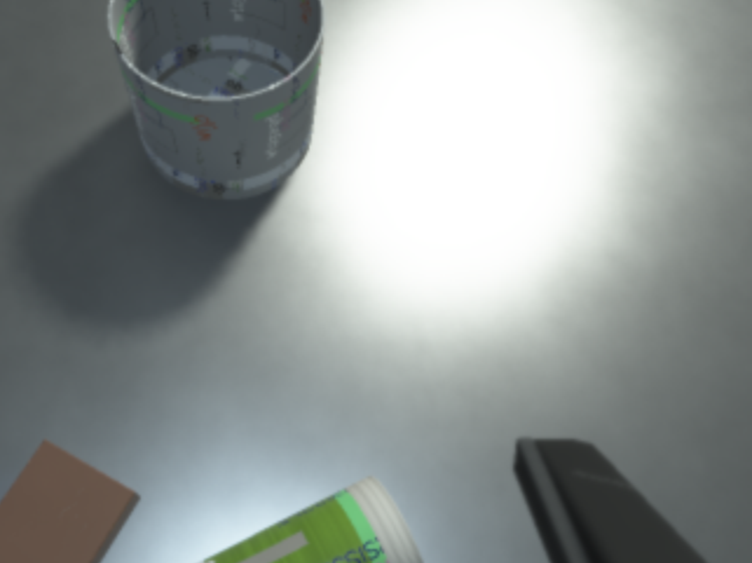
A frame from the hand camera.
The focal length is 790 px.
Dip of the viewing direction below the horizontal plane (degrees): 65 degrees
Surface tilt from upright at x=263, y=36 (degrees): 1 degree
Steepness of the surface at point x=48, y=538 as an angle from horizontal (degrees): 0 degrees
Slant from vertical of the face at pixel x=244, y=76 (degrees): 90 degrees
